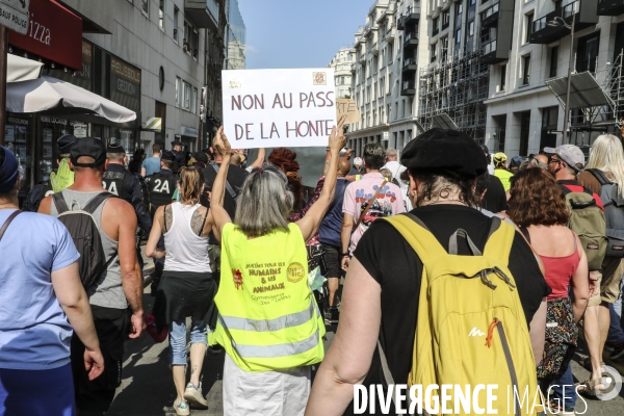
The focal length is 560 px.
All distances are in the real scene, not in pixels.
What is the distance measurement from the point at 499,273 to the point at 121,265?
8.15 ft

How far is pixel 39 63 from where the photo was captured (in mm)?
6211

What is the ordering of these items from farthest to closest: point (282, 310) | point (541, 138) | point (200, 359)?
point (541, 138)
point (200, 359)
point (282, 310)

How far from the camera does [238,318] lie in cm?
304

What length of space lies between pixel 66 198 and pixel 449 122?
30.8 metres

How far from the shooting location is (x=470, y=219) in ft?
6.02

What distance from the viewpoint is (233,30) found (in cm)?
6194

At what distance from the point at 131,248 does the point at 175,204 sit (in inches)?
43.4

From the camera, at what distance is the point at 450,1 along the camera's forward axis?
4778 cm

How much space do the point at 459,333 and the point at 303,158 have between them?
14.6ft

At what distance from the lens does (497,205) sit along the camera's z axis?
5.46 m

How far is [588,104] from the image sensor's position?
21.9m

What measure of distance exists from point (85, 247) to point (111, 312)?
0.53 m

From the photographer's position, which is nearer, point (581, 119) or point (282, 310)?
point (282, 310)

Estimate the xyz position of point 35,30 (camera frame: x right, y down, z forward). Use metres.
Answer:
(-4.65, -2.99, 9.37)

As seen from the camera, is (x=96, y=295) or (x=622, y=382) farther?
(x=622, y=382)

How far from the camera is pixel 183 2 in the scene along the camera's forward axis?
1005 inches

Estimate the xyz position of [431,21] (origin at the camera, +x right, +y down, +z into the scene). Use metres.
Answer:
(11.87, -18.60, 55.41)

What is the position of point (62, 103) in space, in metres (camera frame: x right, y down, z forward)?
(-3.10, -1.30, 6.91)

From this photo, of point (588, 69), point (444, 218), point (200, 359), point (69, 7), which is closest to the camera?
point (444, 218)

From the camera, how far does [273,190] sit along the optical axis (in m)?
3.08

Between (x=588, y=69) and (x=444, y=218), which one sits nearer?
(x=444, y=218)

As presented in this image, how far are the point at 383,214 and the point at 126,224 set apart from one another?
3184mm
